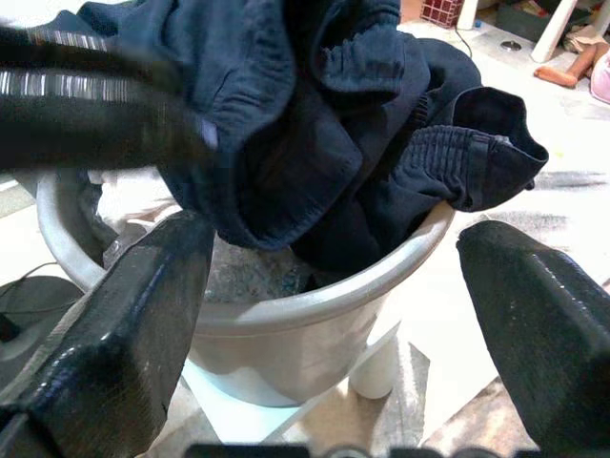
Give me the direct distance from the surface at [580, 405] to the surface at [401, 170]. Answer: Approximately 20.0 centimeters
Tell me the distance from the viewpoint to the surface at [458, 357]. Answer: Approximately 80.0 centimeters
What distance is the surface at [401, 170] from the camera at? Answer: Approximately 25.0 centimeters
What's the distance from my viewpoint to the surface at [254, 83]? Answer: Approximately 19.5 centimeters
